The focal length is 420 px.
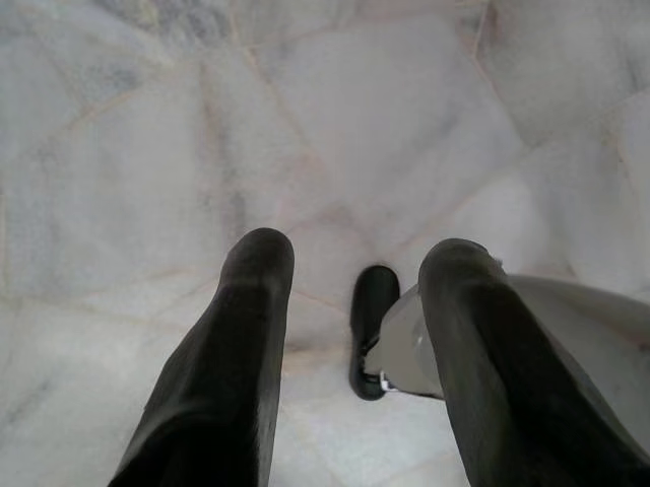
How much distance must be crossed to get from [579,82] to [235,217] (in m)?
0.586

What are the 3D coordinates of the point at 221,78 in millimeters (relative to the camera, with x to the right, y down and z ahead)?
(-160, -253, 626)

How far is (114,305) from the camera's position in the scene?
623 mm

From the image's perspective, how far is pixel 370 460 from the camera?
63.2 cm

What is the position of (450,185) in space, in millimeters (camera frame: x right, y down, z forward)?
(191, -91, 638)

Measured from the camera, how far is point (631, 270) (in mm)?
654

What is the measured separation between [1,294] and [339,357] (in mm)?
519

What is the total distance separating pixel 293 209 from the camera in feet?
2.065

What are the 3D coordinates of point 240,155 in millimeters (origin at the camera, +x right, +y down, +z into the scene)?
(-132, -135, 627)

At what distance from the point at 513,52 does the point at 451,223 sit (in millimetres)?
291

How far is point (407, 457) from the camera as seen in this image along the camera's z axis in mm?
634

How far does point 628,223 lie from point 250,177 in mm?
604

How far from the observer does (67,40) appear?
62.0 centimetres

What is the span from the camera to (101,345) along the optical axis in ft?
2.040

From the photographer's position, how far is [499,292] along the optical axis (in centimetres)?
7.7

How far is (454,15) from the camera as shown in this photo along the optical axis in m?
0.641

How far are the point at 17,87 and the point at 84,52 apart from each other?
11.4 centimetres

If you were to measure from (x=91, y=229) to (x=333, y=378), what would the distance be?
432 millimetres
